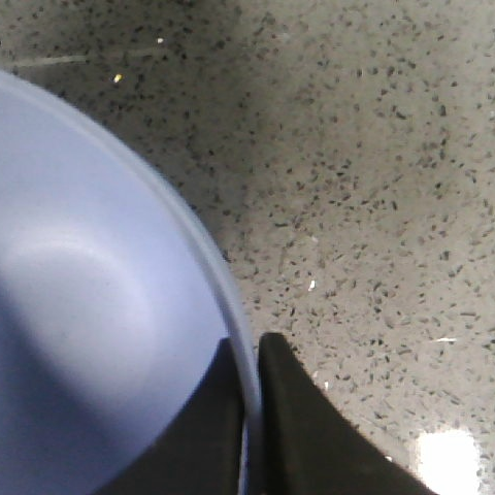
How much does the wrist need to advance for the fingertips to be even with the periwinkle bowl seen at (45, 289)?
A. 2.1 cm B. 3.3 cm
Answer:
B.
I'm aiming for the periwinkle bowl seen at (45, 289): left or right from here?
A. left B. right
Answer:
A.
